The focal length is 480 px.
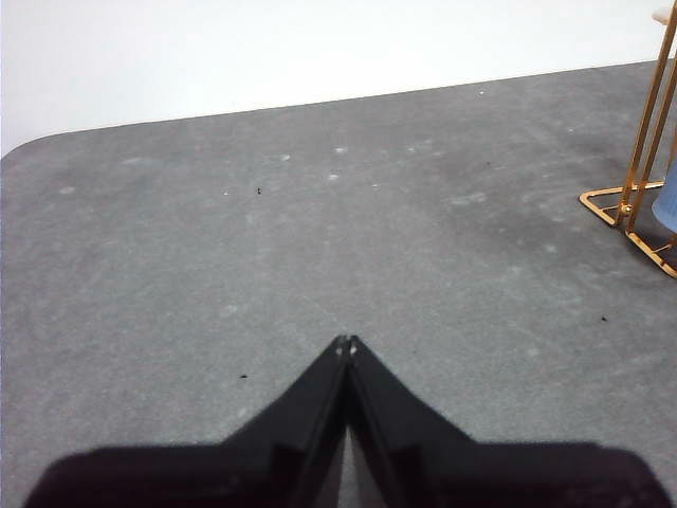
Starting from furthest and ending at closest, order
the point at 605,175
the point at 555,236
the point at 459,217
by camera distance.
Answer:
the point at 605,175
the point at 459,217
the point at 555,236

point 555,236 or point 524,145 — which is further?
point 524,145

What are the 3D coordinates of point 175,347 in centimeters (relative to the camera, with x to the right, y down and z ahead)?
(-10.7, 5.8, 30.2)

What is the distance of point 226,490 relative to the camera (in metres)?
0.05

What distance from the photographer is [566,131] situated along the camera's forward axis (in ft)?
1.75

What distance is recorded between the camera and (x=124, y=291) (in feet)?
1.16

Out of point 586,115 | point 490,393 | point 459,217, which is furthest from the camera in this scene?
point 586,115

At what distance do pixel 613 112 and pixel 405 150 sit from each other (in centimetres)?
25.5

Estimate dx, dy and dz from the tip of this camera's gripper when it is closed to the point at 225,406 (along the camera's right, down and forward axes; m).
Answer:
(-0.065, 0.056, 0.129)

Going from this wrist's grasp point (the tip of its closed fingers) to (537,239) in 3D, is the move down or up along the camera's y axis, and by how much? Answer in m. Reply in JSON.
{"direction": "up", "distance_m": 0.038}

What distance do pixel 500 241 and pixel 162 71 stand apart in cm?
51.7

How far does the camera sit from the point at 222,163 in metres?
0.54

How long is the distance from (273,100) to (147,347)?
1.565ft

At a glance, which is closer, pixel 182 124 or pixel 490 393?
pixel 490 393

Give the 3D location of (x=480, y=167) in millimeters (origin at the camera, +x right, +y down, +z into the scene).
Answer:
(133, -86, 476)

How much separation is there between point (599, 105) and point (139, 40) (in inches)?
23.04

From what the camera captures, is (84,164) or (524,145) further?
(84,164)

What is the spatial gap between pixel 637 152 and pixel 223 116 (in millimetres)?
519

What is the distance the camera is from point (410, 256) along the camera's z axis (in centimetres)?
36.2

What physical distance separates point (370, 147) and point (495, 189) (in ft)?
0.54

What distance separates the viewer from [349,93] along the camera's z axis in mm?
702

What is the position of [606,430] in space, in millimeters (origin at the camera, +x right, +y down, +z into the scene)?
(125, 84, 232)

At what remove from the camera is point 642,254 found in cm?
34.3

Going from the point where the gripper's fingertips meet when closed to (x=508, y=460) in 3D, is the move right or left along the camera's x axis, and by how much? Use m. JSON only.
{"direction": "right", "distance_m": 0.018}

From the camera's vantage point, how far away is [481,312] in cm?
30.6

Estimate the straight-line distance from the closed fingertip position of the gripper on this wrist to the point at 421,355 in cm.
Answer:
15.8

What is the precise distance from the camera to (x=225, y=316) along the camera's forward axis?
1.058ft
